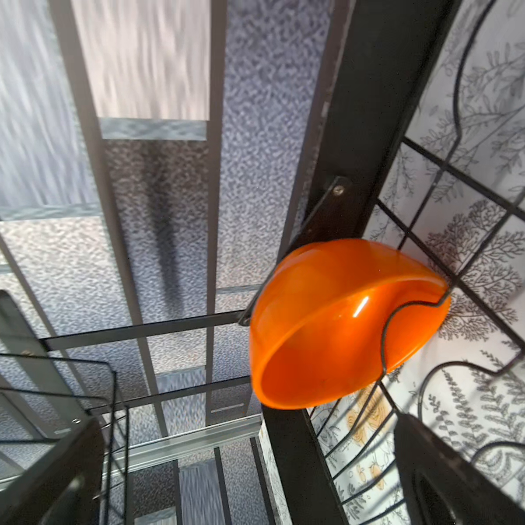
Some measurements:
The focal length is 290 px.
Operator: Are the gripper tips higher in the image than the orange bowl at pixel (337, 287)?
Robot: No.
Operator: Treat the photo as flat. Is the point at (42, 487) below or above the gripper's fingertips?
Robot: The point at (42, 487) appears below the gripper's fingertips in the photo.
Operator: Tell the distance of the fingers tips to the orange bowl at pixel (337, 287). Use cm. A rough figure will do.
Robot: The fingertips are 6 cm from the orange bowl at pixel (337, 287).
